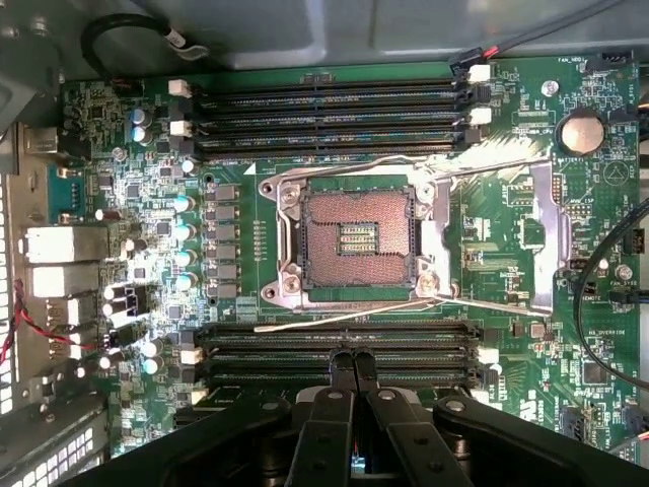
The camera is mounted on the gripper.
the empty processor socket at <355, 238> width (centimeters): 6
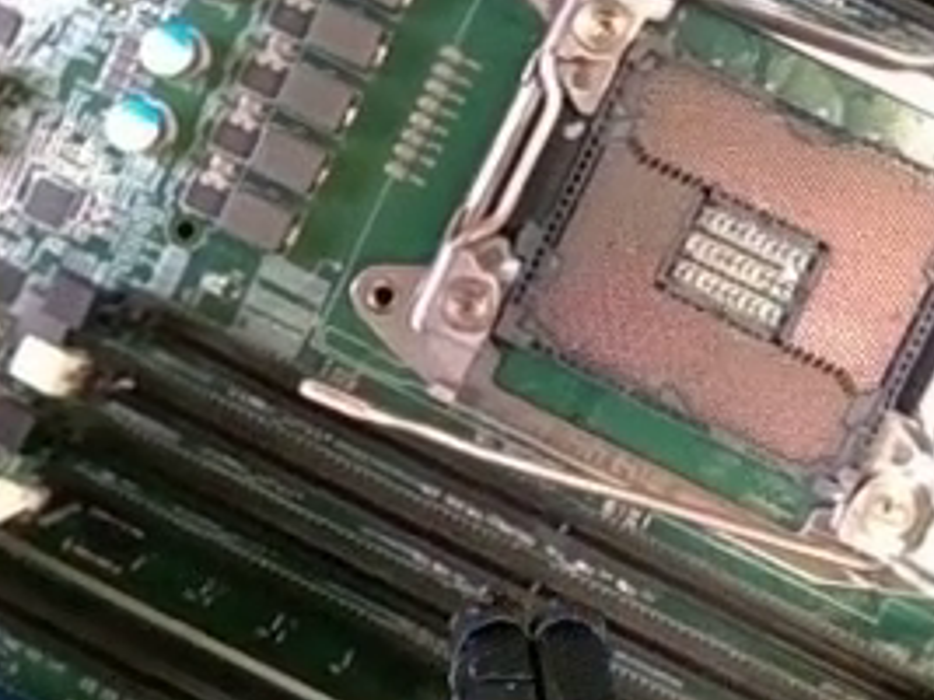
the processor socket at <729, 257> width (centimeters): 6
